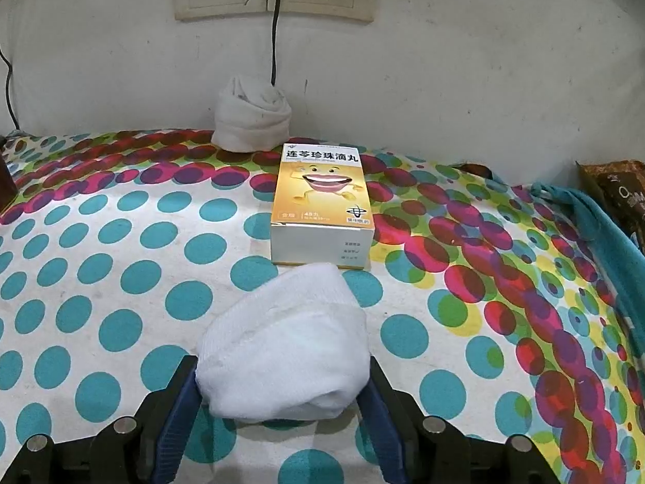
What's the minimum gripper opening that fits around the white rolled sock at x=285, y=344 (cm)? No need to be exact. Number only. 6
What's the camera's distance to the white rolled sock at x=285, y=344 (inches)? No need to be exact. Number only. 4
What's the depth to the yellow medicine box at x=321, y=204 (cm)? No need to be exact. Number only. 16
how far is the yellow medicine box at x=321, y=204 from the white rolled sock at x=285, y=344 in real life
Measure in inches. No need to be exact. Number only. 3
